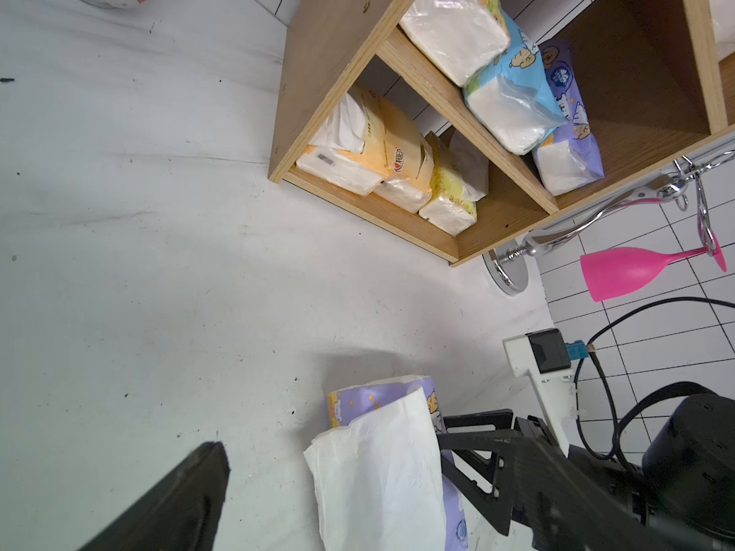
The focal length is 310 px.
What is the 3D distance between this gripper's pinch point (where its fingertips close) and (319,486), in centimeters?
16.8

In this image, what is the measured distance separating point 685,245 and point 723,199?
0.102 meters

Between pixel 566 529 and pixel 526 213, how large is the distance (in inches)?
16.29

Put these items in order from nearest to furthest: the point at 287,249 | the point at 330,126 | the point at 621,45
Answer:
the point at 330,126 → the point at 287,249 → the point at 621,45

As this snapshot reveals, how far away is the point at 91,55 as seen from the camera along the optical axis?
246 millimetres

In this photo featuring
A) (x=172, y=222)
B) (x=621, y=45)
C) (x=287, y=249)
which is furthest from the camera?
(x=621, y=45)

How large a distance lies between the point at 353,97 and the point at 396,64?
0.114 m

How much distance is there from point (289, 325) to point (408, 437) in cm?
13.5

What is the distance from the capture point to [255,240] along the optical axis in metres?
0.290

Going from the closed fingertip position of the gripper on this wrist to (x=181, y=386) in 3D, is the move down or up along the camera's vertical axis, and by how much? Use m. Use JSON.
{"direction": "down", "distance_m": 0.022}

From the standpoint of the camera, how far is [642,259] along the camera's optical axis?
0.509 m

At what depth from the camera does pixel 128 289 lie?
0.694 feet

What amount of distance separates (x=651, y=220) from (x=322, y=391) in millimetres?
833

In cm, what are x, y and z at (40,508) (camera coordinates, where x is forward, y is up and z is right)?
(15.6, -11.2, -16.9)

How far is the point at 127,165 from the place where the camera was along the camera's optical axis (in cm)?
23.7

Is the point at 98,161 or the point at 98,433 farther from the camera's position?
the point at 98,161

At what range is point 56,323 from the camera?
18.2cm

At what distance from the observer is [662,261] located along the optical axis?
0.498 meters

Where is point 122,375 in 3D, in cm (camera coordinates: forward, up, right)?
(19.5, -6.0, -15.7)

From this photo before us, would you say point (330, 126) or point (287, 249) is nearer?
point (330, 126)

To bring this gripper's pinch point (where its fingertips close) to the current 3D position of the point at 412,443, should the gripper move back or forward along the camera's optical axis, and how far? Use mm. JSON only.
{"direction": "forward", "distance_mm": 139}

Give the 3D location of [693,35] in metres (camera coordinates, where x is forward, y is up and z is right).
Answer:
(0.223, 0.160, 0.231)

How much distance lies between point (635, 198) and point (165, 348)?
2.106ft

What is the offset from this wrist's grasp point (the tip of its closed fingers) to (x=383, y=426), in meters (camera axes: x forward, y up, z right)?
(0.138, -0.056, 0.013)

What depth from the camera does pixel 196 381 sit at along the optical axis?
22.1 centimetres

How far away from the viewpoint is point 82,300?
0.194 m

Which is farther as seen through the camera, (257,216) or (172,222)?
(257,216)
